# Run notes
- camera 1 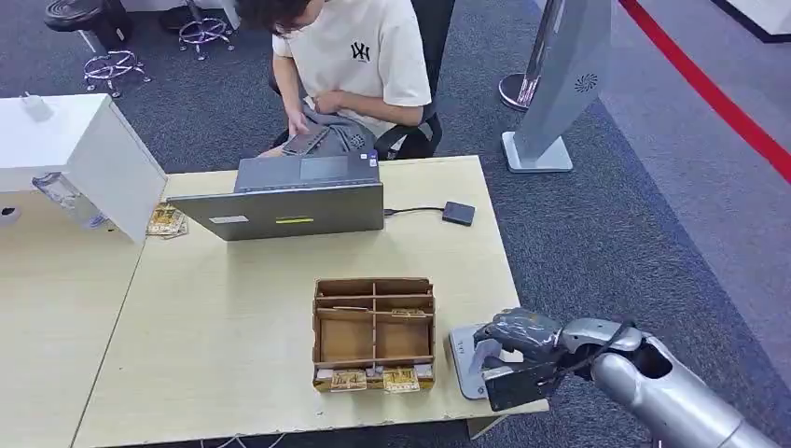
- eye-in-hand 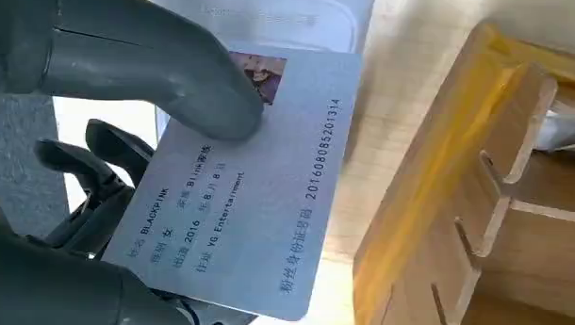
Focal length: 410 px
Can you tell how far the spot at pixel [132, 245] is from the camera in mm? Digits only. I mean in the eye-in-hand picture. 112
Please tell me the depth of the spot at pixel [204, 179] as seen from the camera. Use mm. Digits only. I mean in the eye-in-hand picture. 120
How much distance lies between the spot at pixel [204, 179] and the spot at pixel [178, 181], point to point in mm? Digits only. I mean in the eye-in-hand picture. 8
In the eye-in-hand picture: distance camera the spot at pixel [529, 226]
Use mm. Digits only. 259
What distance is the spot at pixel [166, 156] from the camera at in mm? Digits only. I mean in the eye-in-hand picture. 124
